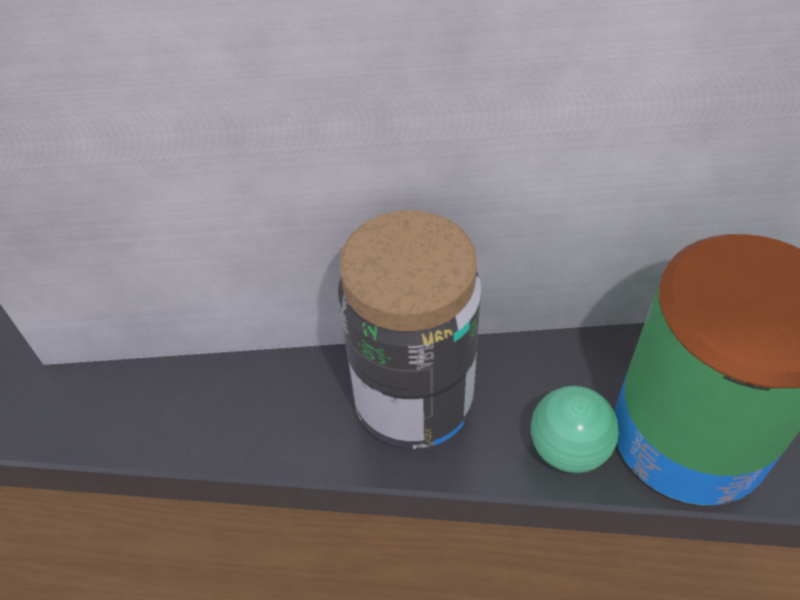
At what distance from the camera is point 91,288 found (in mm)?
378

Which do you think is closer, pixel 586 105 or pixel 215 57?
pixel 215 57

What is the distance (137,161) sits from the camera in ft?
1.04

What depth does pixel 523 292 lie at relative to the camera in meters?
0.40

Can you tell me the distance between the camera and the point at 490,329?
424 millimetres

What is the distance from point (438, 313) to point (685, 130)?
0.420 ft

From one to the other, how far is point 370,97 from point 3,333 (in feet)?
0.88

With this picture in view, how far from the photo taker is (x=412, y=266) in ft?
1.02

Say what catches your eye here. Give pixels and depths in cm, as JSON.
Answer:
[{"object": "ball", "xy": [574, 429], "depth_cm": 34.8}]

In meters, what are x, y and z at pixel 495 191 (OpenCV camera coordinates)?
(0.042, -0.047, 0.343)

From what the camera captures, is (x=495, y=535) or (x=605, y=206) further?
(x=495, y=535)

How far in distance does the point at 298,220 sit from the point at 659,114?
0.16m

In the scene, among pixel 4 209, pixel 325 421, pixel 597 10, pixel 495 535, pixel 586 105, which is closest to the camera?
pixel 597 10

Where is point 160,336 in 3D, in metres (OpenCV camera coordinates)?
(-0.125, 0.019, 0.411)

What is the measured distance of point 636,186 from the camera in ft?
1.14

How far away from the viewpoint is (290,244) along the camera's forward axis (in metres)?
0.36

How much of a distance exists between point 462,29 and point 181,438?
0.788 feet

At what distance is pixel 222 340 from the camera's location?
417mm
